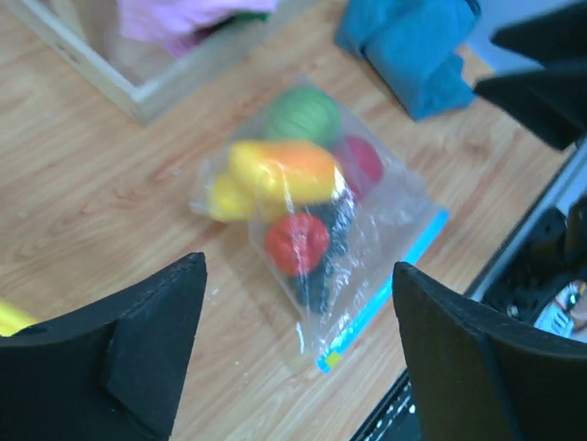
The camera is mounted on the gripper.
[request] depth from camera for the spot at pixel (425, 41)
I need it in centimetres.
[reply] 52 cm.
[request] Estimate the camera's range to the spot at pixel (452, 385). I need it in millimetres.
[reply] 90 mm.
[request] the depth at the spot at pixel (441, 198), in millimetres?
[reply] 517 mm.
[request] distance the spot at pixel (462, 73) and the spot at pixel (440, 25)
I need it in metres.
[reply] 0.09 m.
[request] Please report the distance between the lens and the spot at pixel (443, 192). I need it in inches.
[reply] 21 in.
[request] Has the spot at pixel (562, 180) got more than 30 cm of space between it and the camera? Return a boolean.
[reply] True
